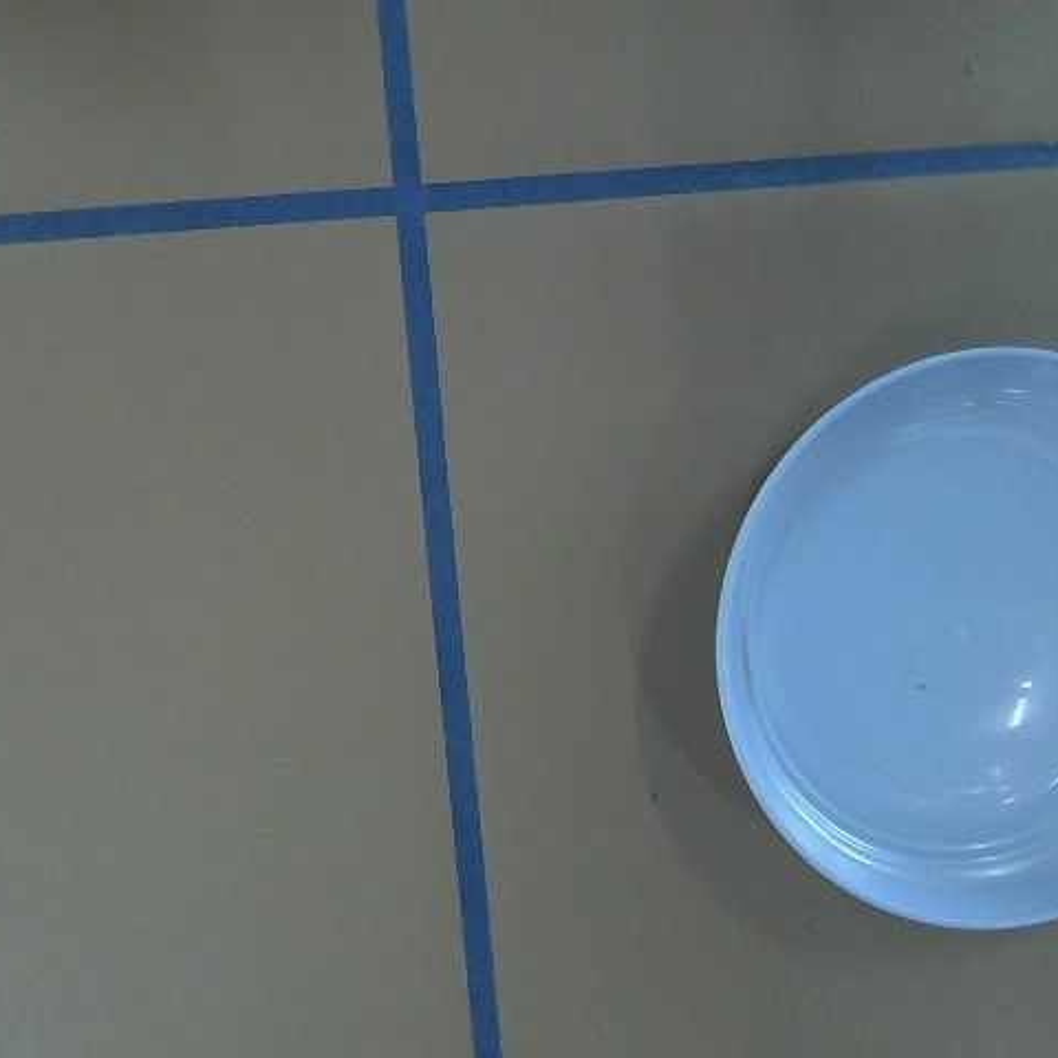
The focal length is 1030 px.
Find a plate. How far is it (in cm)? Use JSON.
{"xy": [951, 642], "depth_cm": 37.5}
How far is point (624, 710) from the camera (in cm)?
37.2
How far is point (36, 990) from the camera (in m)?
0.360
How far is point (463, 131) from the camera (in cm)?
35.6
